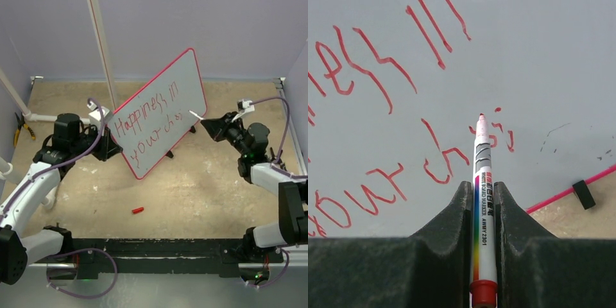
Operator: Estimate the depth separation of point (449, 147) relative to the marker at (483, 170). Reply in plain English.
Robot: Along the optical axis, point (449, 147) is offset behind the marker at (483, 170) by 133 millimetres.
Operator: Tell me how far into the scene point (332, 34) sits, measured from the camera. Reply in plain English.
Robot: The camera is separated from point (332, 34) by 239 millimetres.
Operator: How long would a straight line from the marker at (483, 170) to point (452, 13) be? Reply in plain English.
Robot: Between the marker at (483, 170) and point (452, 13), the distance is 149 millimetres.
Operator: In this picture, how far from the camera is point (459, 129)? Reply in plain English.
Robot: The distance between the lens and point (459, 129) is 270 millimetres.
